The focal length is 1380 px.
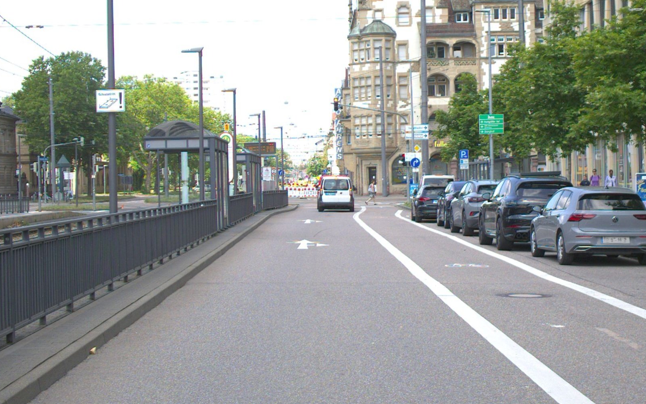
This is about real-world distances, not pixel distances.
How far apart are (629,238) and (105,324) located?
43.5 ft

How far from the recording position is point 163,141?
36.0 metres

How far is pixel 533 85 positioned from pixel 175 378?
4053 centimetres

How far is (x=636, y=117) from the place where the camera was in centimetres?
3626

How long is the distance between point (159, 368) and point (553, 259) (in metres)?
16.9

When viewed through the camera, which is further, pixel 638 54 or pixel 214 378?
pixel 638 54

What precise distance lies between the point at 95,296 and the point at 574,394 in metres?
6.92

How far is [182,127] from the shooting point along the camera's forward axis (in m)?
37.5

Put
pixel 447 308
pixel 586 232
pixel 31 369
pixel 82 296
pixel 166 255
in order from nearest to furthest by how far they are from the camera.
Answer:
pixel 31 369
pixel 82 296
pixel 447 308
pixel 166 255
pixel 586 232

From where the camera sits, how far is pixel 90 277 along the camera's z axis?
15.1 m

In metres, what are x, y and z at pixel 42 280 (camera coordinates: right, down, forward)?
(-2.54, 0.71, 12.52)

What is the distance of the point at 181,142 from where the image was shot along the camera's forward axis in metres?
36.0

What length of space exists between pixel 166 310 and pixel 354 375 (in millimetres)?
6003

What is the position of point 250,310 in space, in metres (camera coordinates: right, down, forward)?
(-0.87, 1.29, 16.51)

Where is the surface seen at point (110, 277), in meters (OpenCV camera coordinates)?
(-2.51, 0.89, 16.32)

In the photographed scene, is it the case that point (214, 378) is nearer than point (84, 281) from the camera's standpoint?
Yes

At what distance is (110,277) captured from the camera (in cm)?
1642

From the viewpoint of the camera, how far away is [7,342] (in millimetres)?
11012

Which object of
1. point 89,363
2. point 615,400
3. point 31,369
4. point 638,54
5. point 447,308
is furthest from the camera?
point 638,54

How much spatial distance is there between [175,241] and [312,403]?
45.8 feet

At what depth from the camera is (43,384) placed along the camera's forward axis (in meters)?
9.69

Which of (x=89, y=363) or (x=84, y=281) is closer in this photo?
(x=89, y=363)

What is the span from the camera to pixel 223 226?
3373cm
